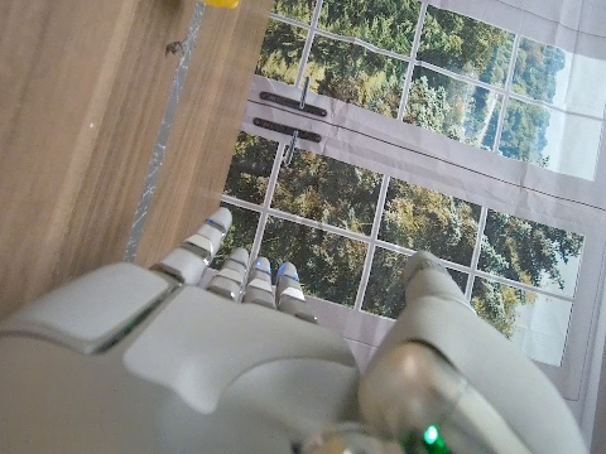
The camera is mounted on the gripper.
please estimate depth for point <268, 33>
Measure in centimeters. 53.5 centimeters
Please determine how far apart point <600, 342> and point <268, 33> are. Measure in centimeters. 83.0 centimeters
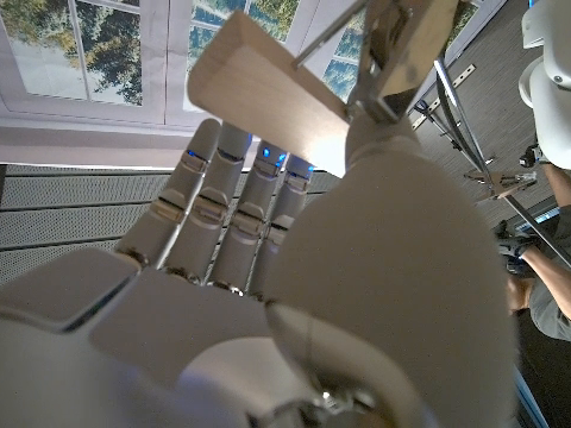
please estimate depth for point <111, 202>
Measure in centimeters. 138.9 centimeters
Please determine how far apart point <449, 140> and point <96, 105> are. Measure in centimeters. 204.6 centimeters
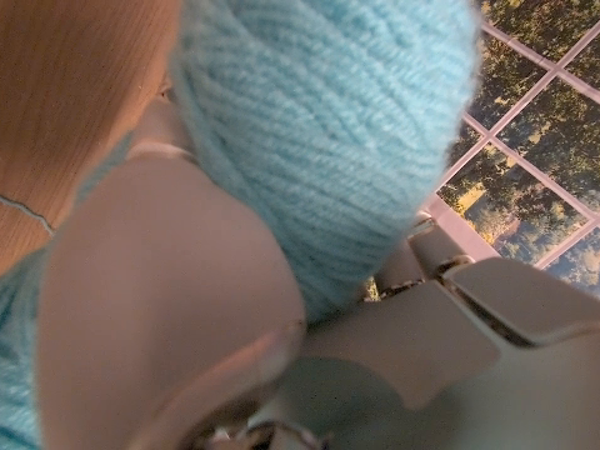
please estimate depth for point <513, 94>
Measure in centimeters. 48.5 centimeters
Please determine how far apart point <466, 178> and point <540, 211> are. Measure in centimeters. 12.2 centimeters
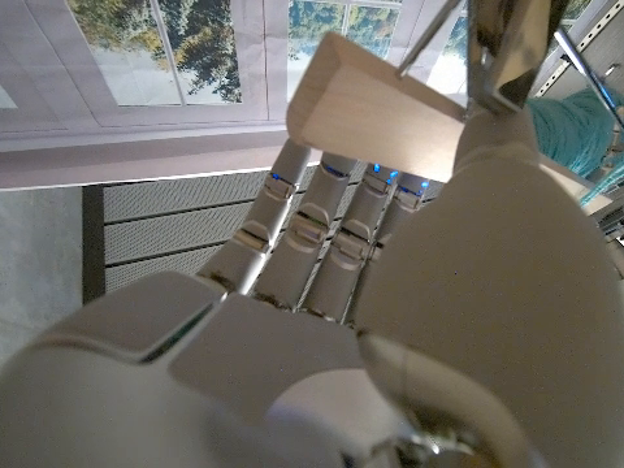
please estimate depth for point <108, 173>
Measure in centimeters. 77.6 centimeters
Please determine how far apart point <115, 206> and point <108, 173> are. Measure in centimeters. 86.6 centimeters
